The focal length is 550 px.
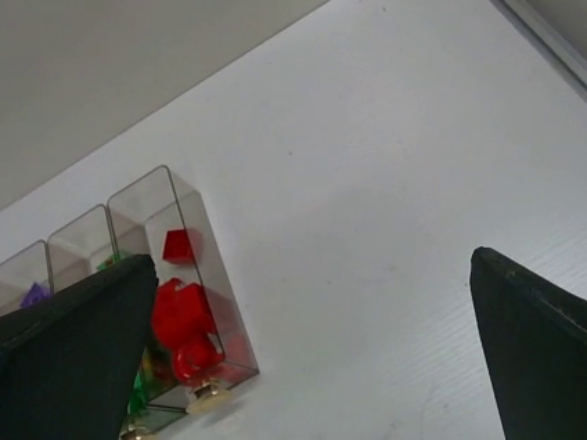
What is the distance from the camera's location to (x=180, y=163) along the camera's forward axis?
646 millimetres

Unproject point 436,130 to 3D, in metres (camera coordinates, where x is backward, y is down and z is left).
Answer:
(-0.524, -0.087, -0.140)

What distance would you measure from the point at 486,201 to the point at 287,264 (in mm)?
196

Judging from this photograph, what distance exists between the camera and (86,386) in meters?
0.11

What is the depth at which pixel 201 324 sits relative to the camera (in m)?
0.49

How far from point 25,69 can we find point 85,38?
0.07m

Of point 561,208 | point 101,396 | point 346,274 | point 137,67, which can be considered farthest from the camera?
point 137,67

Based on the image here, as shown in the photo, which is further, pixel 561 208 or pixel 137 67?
pixel 137 67

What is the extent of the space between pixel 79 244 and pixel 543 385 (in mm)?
599

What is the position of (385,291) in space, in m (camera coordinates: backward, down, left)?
(-0.484, 0.063, -0.082)

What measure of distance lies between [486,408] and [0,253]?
0.60 m

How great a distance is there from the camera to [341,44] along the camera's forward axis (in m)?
0.62

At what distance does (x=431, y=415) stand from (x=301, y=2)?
0.47 meters

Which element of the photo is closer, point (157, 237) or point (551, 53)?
point (551, 53)

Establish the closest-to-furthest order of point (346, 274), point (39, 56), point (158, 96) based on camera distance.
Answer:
point (346, 274) → point (39, 56) → point (158, 96)

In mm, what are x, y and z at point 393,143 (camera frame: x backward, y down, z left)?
(-538, -77, -100)

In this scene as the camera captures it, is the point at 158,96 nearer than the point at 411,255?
No

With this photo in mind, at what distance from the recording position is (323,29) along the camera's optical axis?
63.6 centimetres

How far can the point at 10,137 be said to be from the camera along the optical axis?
0.66 meters

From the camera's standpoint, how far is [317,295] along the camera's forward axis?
51.0 cm

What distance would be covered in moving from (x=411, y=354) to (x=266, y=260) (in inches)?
6.74

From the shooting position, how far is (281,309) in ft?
1.71

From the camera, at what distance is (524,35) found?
528 mm
